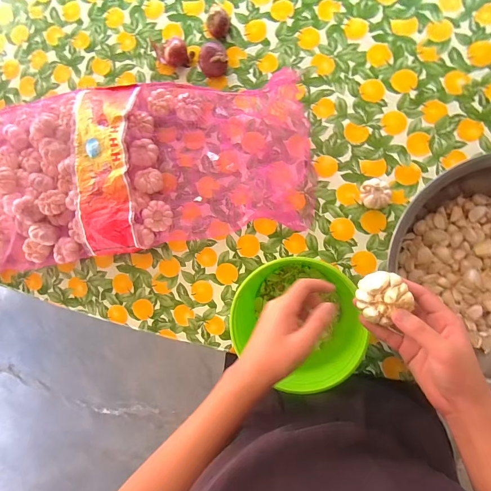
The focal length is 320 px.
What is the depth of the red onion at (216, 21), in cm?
67.8
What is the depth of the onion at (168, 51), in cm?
68.9
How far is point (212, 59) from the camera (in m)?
0.653
